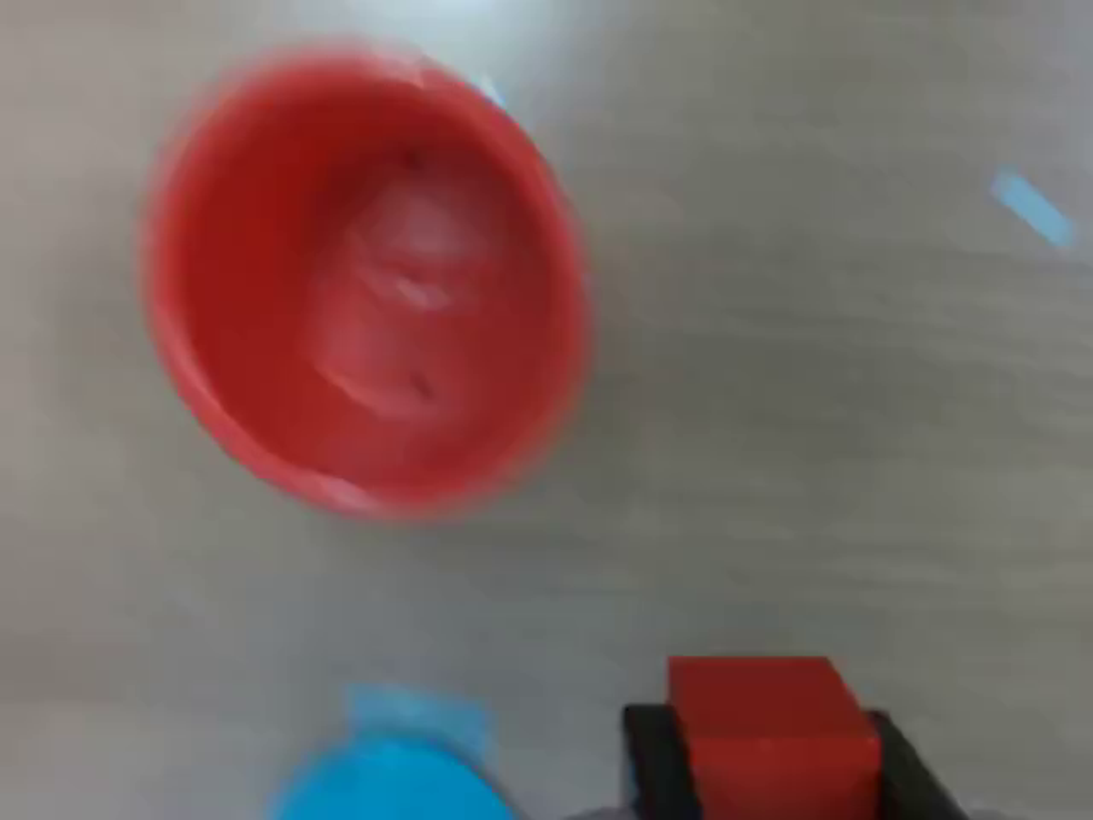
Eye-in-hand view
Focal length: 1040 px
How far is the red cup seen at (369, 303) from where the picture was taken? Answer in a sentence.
Seen from the camera, the red cup seen at (369, 303) lies at a depth of 11.6 in.
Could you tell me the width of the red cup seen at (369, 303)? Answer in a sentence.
Edge to edge, the red cup seen at (369, 303) spans 3.6 in.
